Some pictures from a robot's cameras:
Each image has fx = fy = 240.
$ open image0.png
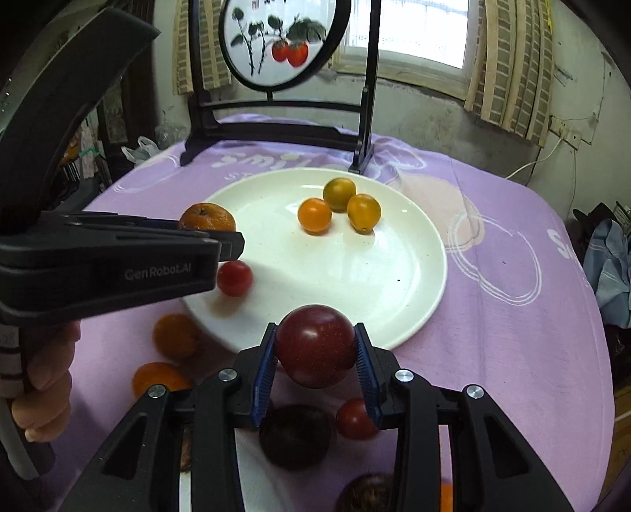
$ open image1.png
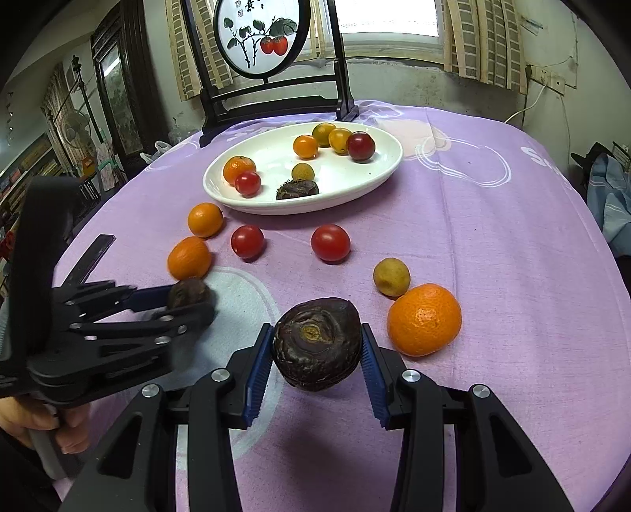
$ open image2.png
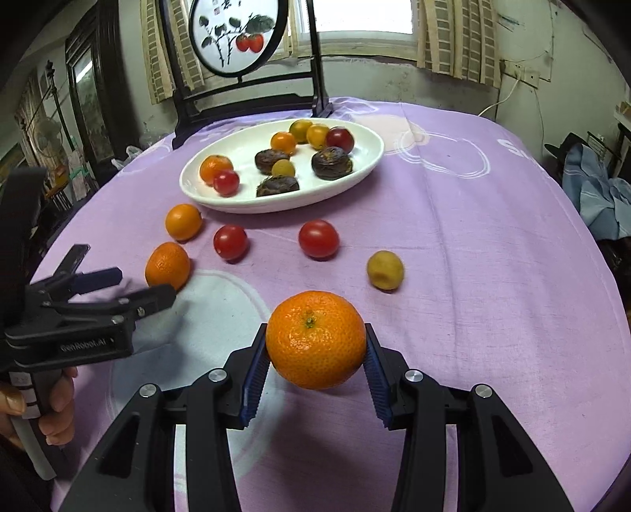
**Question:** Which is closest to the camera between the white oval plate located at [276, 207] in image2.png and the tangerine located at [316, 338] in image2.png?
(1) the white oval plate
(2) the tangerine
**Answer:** (2) the tangerine

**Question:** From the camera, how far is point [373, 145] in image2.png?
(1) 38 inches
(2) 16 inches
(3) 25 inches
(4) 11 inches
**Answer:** (4) 11 inches

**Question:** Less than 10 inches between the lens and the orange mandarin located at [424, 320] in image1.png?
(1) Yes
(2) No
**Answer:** (1) Yes

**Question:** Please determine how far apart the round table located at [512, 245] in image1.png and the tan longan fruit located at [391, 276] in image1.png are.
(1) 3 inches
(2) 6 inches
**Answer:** (2) 6 inches

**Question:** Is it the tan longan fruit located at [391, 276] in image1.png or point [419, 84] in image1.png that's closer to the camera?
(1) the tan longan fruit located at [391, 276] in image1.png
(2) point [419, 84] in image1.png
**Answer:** (1) the tan longan fruit located at [391, 276] in image1.png

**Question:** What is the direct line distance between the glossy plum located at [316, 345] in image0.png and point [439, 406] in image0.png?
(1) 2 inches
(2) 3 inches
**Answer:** (1) 2 inches

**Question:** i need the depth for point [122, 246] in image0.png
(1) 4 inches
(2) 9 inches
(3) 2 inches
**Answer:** (3) 2 inches

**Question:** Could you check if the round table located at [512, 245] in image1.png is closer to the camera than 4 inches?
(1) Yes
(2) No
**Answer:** (2) No

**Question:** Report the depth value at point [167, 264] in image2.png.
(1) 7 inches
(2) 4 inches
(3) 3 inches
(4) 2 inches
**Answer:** (1) 7 inches

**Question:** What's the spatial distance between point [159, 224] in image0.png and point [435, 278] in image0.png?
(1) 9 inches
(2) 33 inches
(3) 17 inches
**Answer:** (1) 9 inches

